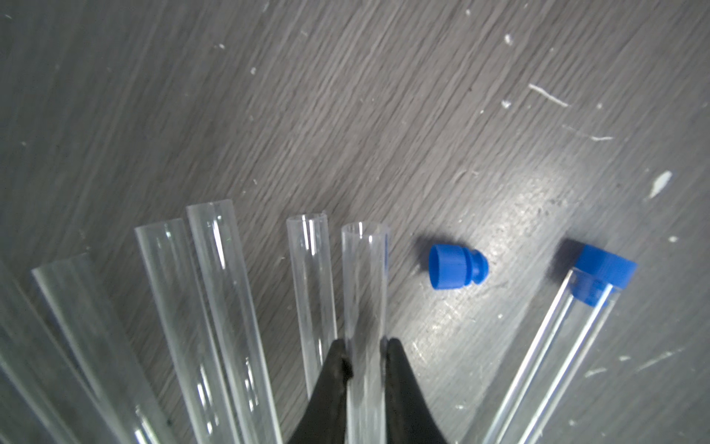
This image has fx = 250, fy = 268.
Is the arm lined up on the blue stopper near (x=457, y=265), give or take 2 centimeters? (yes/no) no
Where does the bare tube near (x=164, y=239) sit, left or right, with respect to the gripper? left
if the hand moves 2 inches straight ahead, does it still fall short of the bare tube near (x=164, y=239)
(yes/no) no
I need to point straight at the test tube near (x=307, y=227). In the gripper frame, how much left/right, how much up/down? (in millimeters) 21 millimeters to the left / 38 millimeters up
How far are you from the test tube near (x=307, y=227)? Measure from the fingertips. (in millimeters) ~51 millimeters
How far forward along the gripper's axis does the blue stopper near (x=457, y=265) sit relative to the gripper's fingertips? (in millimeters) ~11 millimeters
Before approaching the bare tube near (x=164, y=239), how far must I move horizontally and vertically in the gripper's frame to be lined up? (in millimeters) 82 millimeters to the left / 33 millimeters up
